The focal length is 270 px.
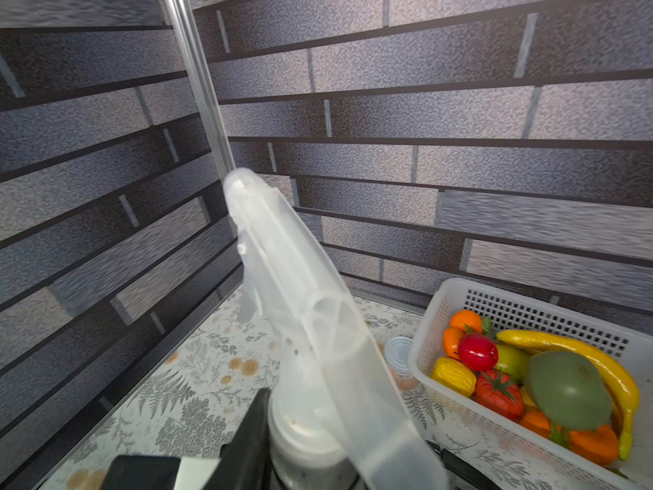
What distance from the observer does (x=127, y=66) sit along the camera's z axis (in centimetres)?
52.4

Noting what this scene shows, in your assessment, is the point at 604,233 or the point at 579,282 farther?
the point at 579,282

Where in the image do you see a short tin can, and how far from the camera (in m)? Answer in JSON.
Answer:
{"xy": [397, 361], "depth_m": 0.530}

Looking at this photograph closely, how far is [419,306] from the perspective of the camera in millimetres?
738

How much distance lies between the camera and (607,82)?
1.309 ft

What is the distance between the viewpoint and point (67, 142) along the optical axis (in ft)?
1.508

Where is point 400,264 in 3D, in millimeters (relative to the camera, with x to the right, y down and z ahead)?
(186, 46, 701)

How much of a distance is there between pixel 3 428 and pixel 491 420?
79.2 cm

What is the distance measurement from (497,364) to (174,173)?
2.564ft

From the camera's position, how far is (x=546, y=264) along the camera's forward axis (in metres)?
0.551

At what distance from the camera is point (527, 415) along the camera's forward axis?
444 millimetres

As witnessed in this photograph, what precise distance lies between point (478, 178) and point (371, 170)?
0.206 meters

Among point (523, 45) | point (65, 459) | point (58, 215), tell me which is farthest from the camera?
point (65, 459)

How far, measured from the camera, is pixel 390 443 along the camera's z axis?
6.8cm

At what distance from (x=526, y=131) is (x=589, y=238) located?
21.1cm

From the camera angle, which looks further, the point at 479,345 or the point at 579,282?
the point at 579,282

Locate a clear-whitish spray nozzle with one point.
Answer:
(292, 288)

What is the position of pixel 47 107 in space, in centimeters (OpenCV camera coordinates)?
(-46.0, -21.0, 43.0)

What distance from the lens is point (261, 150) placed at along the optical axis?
0.712 metres
